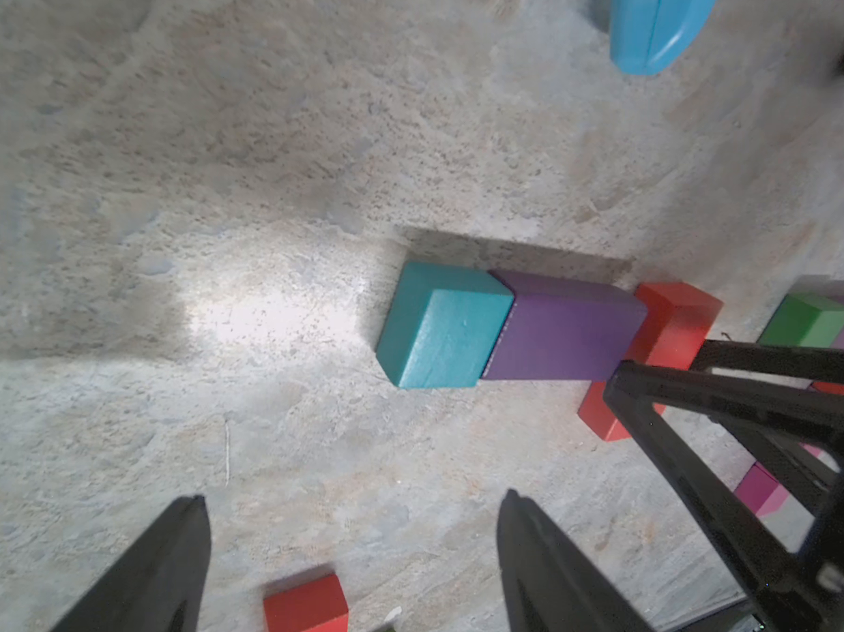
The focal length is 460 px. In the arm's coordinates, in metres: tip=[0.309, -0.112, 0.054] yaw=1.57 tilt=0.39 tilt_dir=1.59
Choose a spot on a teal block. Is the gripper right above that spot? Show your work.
Teal block: pixel (436, 332)
Spot straight below the gripper: (302, 378)
Offset right in the picture ≈ 0.032 m
Offset up in the picture ≈ 0.018 m
Picture right, in the arm's axes = (cos(yaw), sin(yaw)) = (cos(1.57), sin(1.57)) = (0.001, 1.000)
Picture up, in the arm's axes = (-sin(yaw), cos(yaw)) = (-1.000, 0.001)
Move = offset right * picture right + offset up * picture up = 0.032 * (0.001, 1.000) + 0.018 * (-1.000, 0.001) = (-0.018, 0.032) m
Target = tip + move = (0.309, -0.112) + (-0.018, 0.032) = (0.291, -0.080) m
Distance to move = sqrt((-0.018)^2 + 0.032^2) = 0.037 m
Lined up (within 0.02 m)? 0.037 >= 0.02, so no
